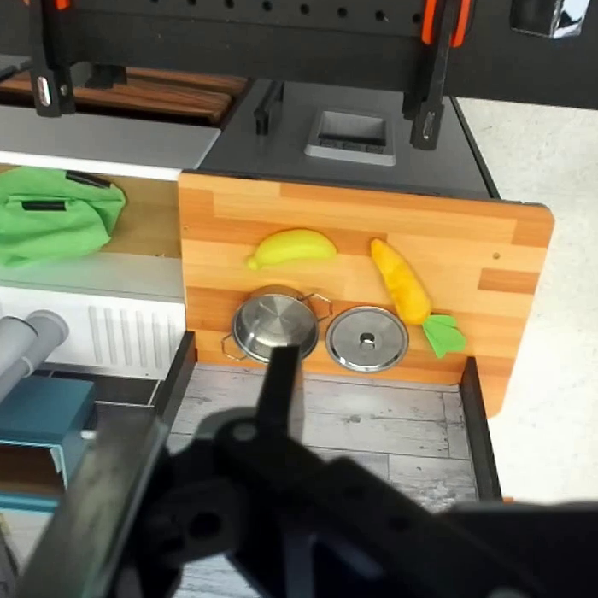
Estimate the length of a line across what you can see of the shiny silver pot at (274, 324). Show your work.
True size ≈ 10.0 cm
Opposite edges: (232, 320), (318, 328)
Apparent size = √((318 − 232)² + (328 − 320)²) = 86 px
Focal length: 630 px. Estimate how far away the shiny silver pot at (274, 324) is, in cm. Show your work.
Distance from the camera = focal length × true size / apparent size = 630 × 10.0 / 86 = 73.3 cm
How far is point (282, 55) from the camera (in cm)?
46.7
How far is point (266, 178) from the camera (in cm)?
65.5
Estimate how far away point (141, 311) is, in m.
0.742
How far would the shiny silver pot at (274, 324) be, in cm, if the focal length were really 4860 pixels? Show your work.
Distance from the camera = focal length × true size / apparent size = 4860 × 10.0 / 86 = 565.1 cm
